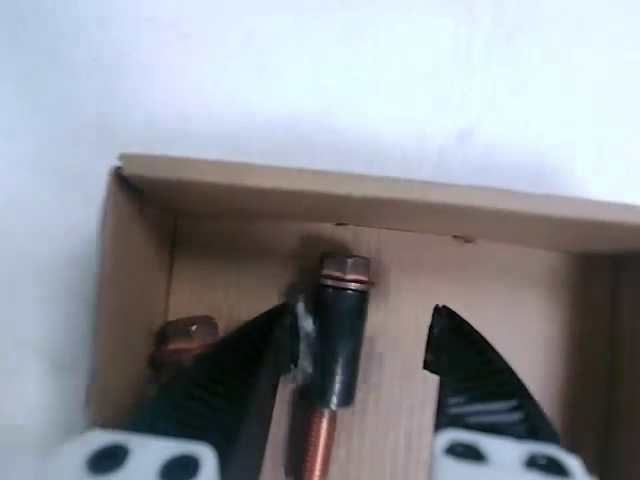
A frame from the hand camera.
The depth of the point at 416,390 is 5.8 in.
Looking at the point at 356,151 and the point at 466,452, the camera sits closer to the point at 466,452.
From the lens, the point at 317,125 is about 5.8 in away.
Straight-line distance, the point at 369,96 to the point at 317,125: 0.8 in.
